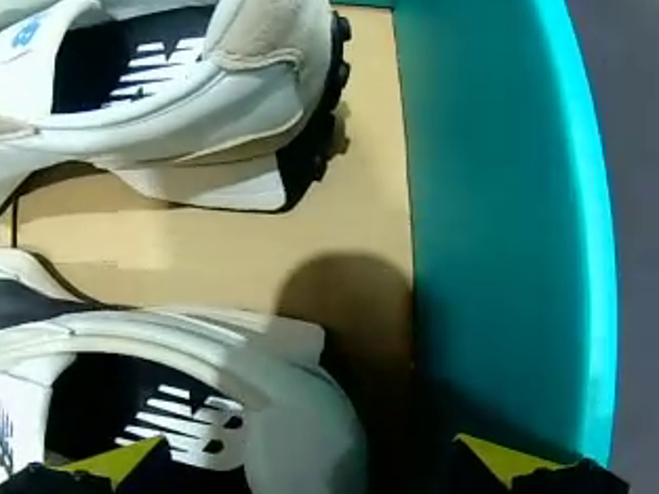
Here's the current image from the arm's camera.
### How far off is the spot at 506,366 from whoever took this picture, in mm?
Approx. 113 mm.

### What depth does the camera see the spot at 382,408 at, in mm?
Approx. 203 mm.

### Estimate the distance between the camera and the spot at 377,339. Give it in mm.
Approx. 206 mm.

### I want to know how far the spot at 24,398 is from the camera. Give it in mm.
Approx. 99 mm.

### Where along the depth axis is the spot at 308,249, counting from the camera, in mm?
Approx. 209 mm.

